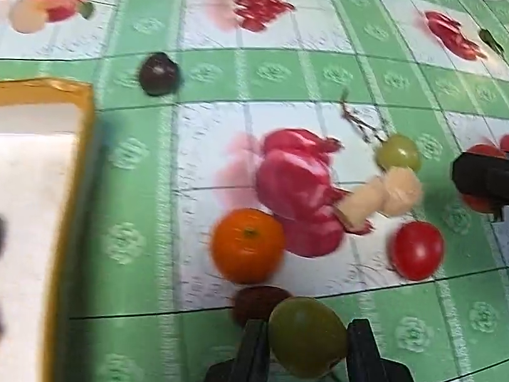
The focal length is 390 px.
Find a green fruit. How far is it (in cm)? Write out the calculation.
Position in the image: (306, 330)
Endpoints: (277, 305), (333, 366)
Size in pixels = √((333 - 277)² + (366 - 305)²) = 83 px
True size ≈ 2.7 cm
Distance = focal length × true size / size in pixels = 390 × 2.7 / 83 = 12.7 cm
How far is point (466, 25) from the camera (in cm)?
38.9
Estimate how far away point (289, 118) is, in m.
0.247
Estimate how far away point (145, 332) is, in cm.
16.7
